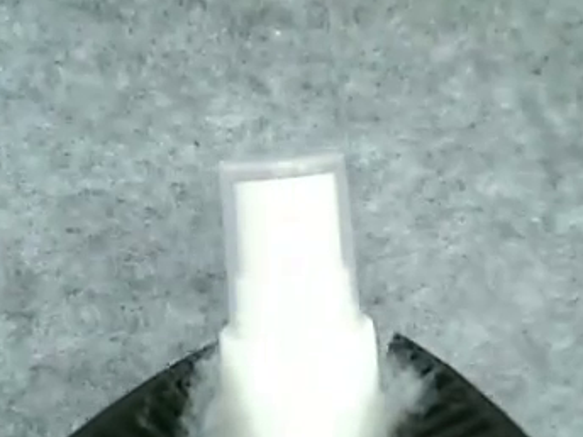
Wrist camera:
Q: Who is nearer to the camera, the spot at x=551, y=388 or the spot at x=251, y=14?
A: the spot at x=251, y=14
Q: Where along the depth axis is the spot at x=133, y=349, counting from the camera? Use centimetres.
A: 14.2 cm
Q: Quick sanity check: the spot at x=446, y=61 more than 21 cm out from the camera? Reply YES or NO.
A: NO
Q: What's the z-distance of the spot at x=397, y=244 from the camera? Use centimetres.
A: 14.1 cm
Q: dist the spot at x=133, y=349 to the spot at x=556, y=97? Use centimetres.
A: 8.8 cm
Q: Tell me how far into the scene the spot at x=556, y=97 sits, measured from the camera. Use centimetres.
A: 13.6 cm
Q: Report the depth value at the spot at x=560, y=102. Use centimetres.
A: 13.6 cm
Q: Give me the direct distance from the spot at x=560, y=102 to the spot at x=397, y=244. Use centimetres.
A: 3.7 cm
